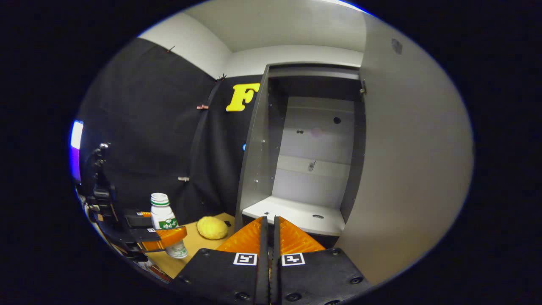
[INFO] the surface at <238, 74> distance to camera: 102.3 cm
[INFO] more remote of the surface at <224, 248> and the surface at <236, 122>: The surface at <236, 122>
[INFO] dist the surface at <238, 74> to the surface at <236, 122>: 62.2 cm
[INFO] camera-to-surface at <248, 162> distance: 40.2 cm
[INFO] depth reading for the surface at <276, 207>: 47.8 cm
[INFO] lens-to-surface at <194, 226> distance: 58.2 cm
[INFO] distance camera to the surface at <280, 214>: 41.1 cm
